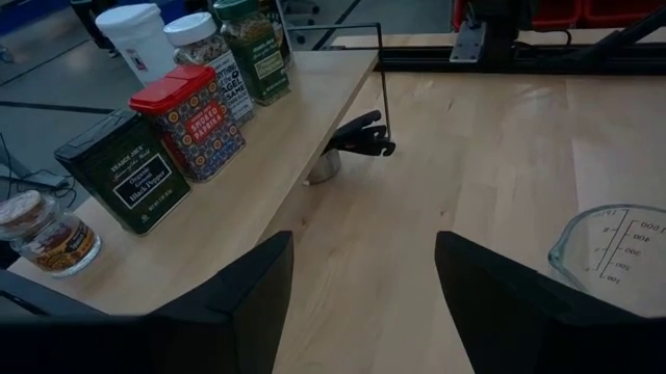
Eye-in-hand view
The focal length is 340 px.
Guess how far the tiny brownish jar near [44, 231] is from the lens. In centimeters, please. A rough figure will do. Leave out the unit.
23
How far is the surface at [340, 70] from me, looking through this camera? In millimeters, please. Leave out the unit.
412
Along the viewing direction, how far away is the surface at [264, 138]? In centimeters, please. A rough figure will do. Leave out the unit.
34
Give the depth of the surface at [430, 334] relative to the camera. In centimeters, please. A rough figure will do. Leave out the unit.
32
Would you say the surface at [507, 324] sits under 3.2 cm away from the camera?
no
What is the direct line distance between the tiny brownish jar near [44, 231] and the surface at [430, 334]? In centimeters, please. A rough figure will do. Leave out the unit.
32
